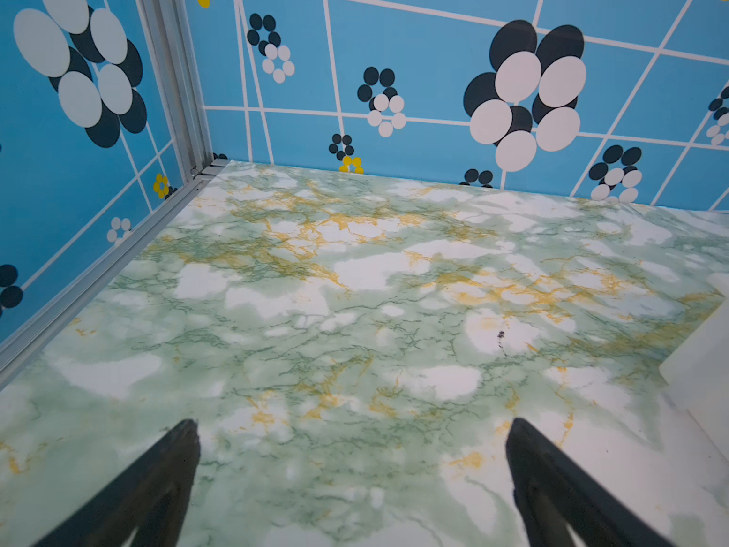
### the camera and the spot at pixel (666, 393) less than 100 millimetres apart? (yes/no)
No

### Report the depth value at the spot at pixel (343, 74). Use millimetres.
Approximately 392 millimetres

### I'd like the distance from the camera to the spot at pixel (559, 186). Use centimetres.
Approximately 47.9 centimetres

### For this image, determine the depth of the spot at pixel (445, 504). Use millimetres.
Approximately 169 millimetres

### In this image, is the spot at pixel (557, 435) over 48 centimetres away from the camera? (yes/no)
No

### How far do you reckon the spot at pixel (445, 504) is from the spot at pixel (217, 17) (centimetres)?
Approximately 48.7 centimetres

